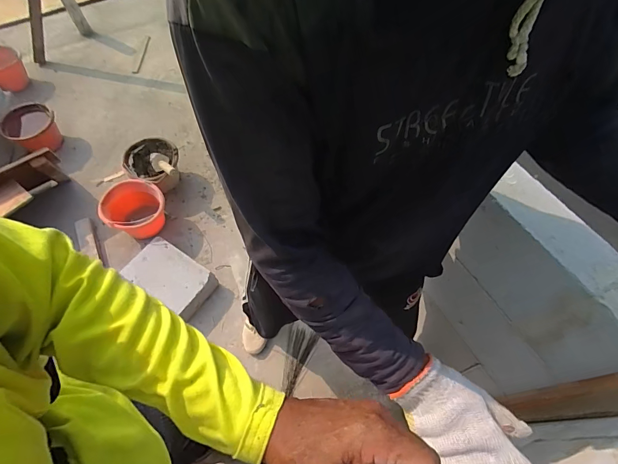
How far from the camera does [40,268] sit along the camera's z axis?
0.249m

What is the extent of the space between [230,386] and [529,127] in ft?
1.223

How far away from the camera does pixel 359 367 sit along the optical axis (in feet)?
1.298

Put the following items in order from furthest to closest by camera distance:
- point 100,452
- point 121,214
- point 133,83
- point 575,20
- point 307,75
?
point 133,83
point 121,214
point 100,452
point 575,20
point 307,75

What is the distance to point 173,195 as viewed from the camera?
5.578ft

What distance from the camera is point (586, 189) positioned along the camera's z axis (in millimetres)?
408

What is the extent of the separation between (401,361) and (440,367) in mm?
54

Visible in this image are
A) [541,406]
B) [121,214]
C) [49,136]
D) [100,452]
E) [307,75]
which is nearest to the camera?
[307,75]

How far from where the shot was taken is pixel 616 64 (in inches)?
13.73

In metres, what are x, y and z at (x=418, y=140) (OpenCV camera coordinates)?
(0.098, -0.082, 0.311)

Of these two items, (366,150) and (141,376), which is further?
(366,150)

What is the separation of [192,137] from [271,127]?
5.941 ft

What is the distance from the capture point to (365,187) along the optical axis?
14.03 inches

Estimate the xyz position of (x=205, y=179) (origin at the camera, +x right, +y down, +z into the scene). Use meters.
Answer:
(-0.521, -0.264, 1.746)

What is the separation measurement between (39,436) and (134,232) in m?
1.353

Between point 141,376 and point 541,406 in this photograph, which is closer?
point 141,376

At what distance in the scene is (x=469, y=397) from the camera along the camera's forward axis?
0.386 meters

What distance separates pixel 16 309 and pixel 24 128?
7.371ft

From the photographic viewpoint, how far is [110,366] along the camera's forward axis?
27.5 cm

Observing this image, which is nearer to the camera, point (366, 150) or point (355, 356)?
point (366, 150)

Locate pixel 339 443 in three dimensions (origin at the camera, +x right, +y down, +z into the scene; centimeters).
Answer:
(1.9, 13.5, 22.4)

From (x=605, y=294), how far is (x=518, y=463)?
0.303m

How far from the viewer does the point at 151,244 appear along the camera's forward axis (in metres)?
1.416
